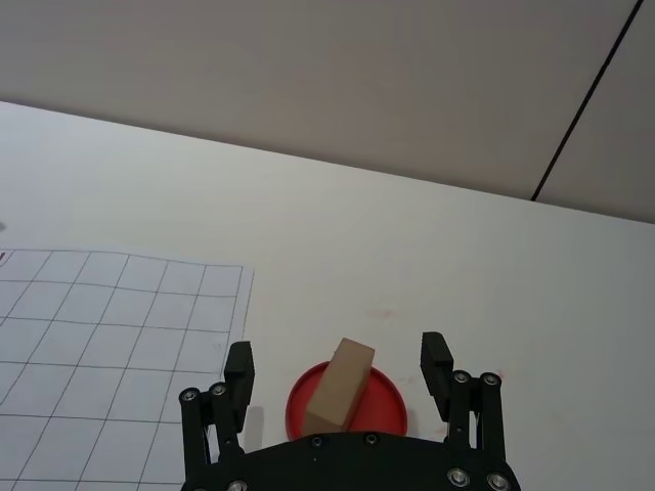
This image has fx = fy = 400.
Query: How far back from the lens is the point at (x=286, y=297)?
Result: Roughly 283 mm.
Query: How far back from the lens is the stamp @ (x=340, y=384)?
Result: Roughly 201 mm.
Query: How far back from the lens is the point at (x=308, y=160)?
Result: Roughly 404 mm.
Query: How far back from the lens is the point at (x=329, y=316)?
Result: Roughly 278 mm.
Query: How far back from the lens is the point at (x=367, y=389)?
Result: Roughly 234 mm.
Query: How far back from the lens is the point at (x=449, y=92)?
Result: Roughly 377 mm.
